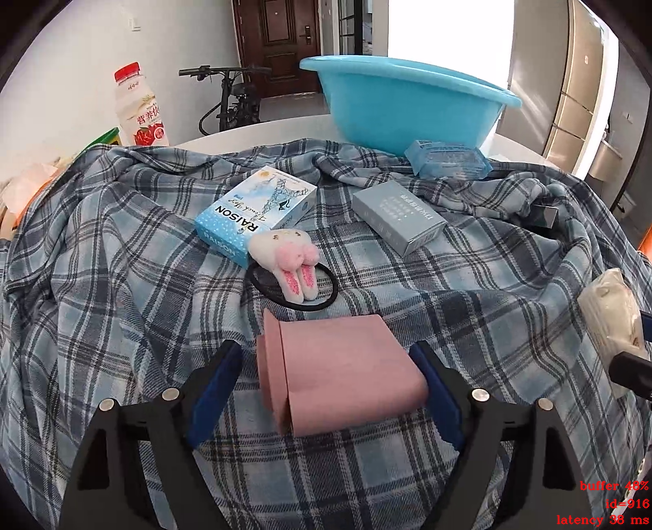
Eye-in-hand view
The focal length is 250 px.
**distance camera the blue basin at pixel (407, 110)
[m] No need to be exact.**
About 0.20 m.

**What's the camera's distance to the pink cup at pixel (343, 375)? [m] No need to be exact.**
About 0.09 m.

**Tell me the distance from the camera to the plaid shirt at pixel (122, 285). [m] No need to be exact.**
About 0.12 m.

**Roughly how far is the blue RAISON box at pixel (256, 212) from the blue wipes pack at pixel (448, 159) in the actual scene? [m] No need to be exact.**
About 0.18 m.

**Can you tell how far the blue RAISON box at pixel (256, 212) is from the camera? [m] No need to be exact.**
About 0.18 m.

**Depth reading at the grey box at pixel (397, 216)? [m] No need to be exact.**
About 0.18 m.

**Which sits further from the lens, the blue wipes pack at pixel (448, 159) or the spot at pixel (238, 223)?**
The blue wipes pack at pixel (448, 159).

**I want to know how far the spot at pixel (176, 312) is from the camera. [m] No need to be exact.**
About 0.15 m.

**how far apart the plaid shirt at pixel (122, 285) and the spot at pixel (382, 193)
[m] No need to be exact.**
About 0.20 m.

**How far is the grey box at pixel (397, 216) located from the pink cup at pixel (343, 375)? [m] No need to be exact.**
About 0.13 m.

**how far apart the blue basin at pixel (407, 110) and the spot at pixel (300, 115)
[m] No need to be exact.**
About 2.96 m.

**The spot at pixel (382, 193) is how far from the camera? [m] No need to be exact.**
About 0.20 m.

